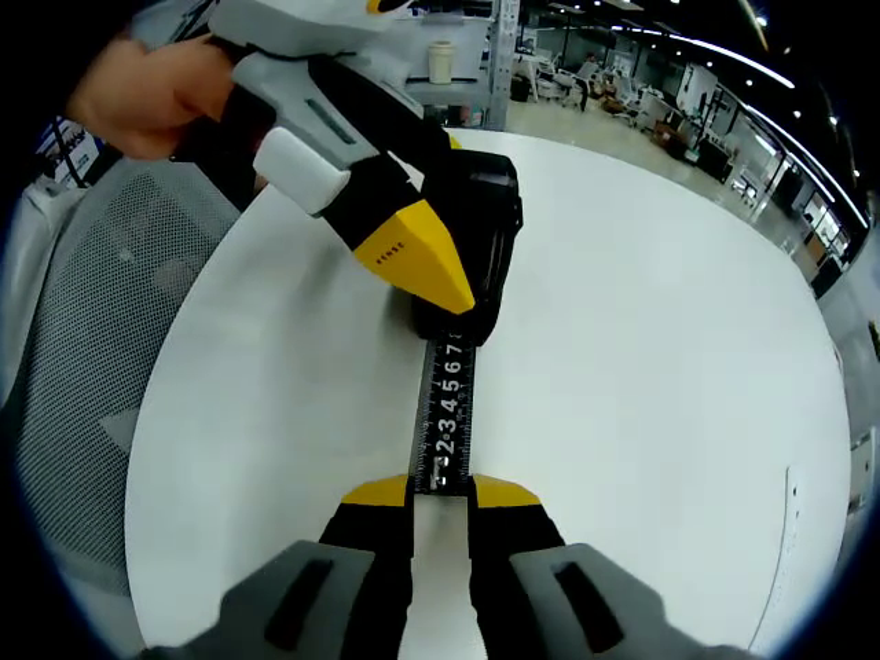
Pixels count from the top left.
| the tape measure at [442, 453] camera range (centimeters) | 12 |
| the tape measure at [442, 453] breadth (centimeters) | 2 |
